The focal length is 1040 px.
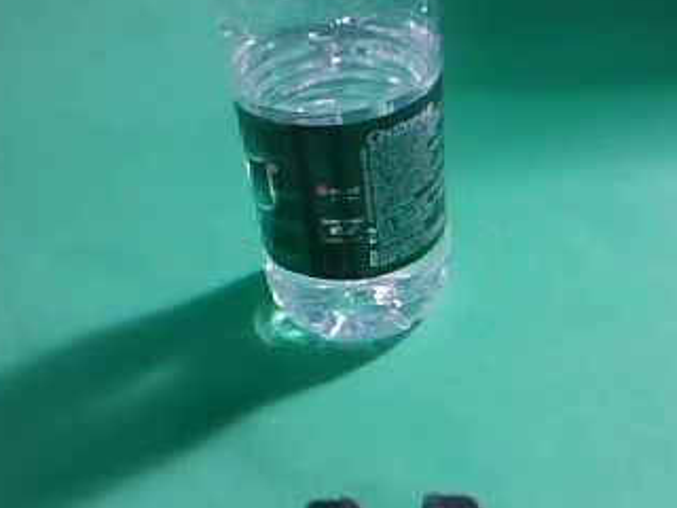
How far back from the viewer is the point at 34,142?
1.499ft

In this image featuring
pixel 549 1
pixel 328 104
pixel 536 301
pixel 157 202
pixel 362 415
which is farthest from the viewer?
pixel 549 1

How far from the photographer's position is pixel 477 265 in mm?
361

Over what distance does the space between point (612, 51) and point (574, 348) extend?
204 mm

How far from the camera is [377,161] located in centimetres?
28.7

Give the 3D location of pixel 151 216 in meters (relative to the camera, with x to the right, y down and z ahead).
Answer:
(-0.072, -0.014, 0.404)

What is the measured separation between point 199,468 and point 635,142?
0.22 meters

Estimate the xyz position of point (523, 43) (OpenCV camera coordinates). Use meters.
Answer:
(0.087, -0.098, 0.491)

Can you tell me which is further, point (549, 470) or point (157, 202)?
point (157, 202)

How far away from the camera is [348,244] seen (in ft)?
0.99

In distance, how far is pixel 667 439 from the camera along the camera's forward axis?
0.29 meters

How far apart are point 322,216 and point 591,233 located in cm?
12.0

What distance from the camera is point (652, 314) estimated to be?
33.2cm

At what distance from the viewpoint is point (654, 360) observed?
1.034 ft

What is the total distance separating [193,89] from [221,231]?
11.5cm

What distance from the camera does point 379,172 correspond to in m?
0.29

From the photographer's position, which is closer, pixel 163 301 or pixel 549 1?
pixel 163 301
